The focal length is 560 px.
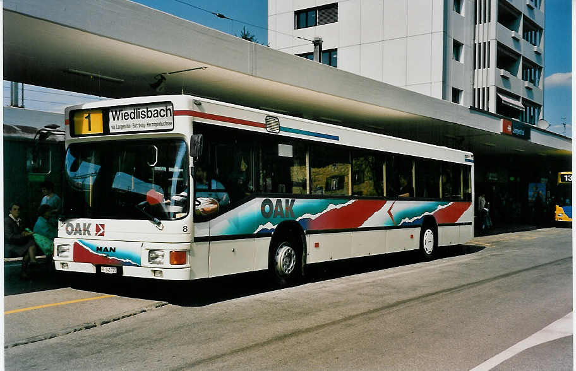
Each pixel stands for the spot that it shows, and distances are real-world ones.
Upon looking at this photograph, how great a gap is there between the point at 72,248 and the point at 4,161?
7181mm

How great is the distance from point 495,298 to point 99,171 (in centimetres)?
664

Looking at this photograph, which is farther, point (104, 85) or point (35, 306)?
point (104, 85)

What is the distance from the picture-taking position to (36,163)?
30.2 ft

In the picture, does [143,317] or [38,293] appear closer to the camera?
[143,317]

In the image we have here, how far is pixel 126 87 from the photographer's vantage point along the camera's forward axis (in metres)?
15.1

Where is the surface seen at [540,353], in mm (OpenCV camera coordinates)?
(2658, 1769, 5918)

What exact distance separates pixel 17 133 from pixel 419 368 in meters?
12.6

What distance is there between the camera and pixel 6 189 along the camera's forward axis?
14547 mm

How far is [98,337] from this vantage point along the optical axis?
21.2 ft

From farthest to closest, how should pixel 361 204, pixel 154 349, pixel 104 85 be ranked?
pixel 104 85 > pixel 361 204 > pixel 154 349

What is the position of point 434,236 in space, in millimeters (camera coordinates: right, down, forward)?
(4018, 1414, 15477)

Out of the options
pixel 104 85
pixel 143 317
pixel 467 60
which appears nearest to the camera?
pixel 143 317

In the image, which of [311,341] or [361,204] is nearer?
[311,341]

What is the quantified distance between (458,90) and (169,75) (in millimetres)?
27491

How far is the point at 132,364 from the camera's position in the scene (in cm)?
541

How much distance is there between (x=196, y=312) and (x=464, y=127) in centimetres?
1765

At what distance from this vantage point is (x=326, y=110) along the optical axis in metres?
18.4

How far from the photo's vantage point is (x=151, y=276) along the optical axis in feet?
26.2

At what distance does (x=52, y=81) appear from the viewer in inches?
562

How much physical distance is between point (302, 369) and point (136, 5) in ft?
25.4

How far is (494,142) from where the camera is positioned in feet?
92.6

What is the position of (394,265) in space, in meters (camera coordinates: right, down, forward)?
(2.64, 1.99, 13.95)
